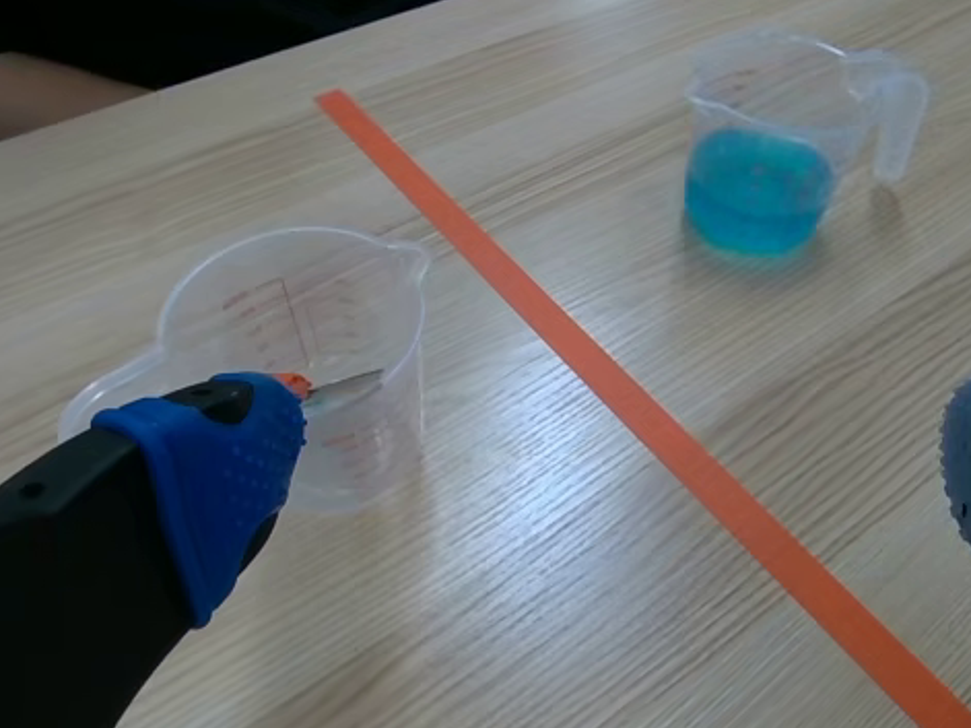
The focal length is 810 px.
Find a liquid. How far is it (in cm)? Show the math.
Pixel: (755, 186)
Endpoints: (688, 178), (825, 208)
Apparent span = √((825 - 688)² + (208 - 178)²) = 140 px
Real span ≈ 7.4 cm
Depth = focal length × real span / apparent span = 810 × 7.4 / 140 = 42.8 cm
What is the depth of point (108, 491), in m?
0.08
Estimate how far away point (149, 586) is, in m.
0.09
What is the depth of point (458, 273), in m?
0.42
